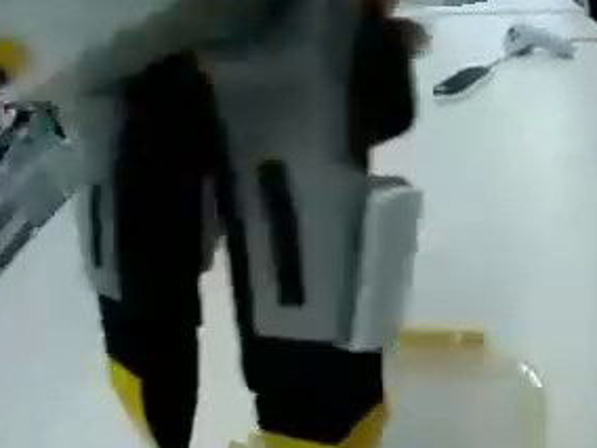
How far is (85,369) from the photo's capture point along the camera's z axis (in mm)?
374

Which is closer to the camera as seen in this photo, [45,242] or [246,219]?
[246,219]

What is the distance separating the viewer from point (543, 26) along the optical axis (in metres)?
0.831

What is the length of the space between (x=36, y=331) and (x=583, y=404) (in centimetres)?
58.5

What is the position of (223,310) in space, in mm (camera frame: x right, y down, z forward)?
(-61, 66, 349)

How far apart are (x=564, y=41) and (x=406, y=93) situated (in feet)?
2.368

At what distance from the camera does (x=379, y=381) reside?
0.088 m

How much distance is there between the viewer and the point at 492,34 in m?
0.828

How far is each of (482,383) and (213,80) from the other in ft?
0.665

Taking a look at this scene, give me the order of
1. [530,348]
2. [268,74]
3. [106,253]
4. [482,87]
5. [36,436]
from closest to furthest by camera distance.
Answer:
1. [268,74]
2. [106,253]
3. [530,348]
4. [36,436]
5. [482,87]

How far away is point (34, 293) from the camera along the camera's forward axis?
60.3cm

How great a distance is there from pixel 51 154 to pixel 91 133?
2.930 m

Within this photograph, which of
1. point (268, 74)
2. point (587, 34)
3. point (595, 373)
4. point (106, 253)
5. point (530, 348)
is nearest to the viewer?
point (268, 74)

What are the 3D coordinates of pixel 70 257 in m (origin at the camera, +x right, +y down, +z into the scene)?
(-0.361, 0.029, 0.634)

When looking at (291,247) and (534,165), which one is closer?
(291,247)

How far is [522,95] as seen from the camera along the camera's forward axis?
0.508m

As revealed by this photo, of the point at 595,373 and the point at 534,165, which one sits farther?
the point at 534,165

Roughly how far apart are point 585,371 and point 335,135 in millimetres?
203

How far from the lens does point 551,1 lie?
113.7 centimetres

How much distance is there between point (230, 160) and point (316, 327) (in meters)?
0.035

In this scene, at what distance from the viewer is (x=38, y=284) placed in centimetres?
62.1

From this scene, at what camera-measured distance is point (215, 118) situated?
82mm

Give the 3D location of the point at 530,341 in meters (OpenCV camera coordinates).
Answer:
(0.128, 0.063, 0.216)
